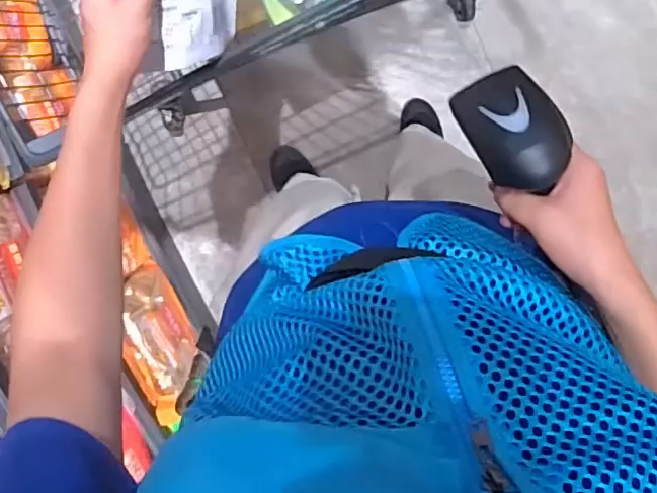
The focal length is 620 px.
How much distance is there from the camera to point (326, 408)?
0.315m

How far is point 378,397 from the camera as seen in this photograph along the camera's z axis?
310 mm

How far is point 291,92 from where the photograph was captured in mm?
1344

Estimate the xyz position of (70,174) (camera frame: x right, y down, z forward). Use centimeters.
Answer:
(-19.0, -4.8, 42.9)

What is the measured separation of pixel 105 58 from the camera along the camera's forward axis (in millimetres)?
459

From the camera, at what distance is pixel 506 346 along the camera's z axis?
0.978ft

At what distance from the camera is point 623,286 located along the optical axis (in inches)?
15.58

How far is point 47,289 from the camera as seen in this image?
0.385 m

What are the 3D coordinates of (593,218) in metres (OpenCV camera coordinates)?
(0.184, -0.014, 0.405)

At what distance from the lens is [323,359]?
0.346 meters

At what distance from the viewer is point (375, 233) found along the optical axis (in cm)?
45.9
